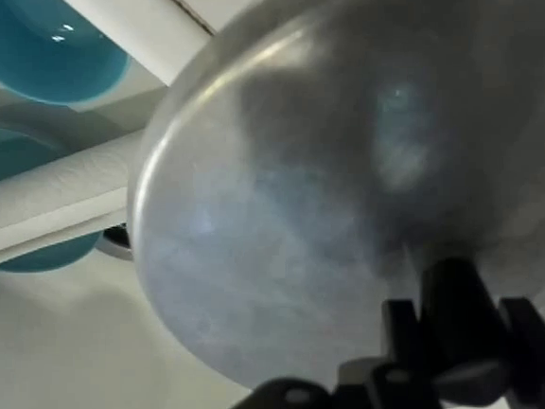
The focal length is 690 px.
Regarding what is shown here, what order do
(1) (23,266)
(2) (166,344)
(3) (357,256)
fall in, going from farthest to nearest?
(2) (166,344), (1) (23,266), (3) (357,256)

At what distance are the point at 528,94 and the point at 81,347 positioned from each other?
1.923 feet

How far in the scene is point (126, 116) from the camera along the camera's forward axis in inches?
20.50

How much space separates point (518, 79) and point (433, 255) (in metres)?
0.05

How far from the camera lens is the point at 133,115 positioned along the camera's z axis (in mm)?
519

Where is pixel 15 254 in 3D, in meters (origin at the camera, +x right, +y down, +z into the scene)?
(-0.181, 0.036, 0.512)

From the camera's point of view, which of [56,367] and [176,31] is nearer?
[176,31]

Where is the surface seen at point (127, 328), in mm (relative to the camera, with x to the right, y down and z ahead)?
(-140, 122, 684)

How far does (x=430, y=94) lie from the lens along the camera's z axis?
0.14 metres

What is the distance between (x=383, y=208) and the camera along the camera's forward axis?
6.31 inches

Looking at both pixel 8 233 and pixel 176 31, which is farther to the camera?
pixel 8 233

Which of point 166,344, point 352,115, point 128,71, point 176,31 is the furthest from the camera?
point 166,344

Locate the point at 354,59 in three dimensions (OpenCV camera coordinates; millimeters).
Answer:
(16, -28, 135)

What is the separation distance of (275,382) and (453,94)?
0.222 ft

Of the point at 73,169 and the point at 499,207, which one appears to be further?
the point at 73,169

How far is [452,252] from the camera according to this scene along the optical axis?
0.554ft

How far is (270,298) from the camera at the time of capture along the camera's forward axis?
7.18 inches

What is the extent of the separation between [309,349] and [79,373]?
495mm

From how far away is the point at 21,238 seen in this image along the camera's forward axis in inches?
20.07

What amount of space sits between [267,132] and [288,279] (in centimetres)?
4.6

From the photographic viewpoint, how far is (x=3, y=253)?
1.697ft

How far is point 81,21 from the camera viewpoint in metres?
0.45

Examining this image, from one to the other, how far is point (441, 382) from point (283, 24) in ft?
0.26
